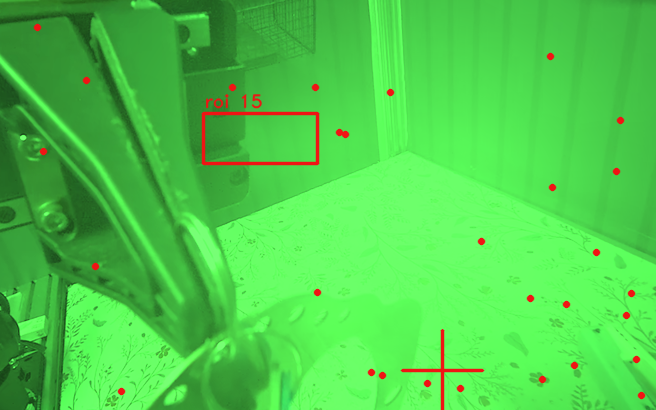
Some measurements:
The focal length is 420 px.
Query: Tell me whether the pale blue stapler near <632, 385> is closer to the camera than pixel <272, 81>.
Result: Yes.
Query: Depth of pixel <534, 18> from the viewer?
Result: 24.7 inches.
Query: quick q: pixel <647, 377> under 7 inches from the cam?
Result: No.
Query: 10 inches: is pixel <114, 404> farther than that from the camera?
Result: Yes.
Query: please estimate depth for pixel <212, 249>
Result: 2.8 inches.
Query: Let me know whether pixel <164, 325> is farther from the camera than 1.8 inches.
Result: Yes.
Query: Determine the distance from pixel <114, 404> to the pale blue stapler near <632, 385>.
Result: 20.4 inches.
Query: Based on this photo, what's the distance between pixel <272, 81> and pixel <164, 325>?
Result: 30.3 inches.
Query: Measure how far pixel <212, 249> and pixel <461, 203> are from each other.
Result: 27.8 inches.
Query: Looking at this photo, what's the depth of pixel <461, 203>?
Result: 28.9 inches.
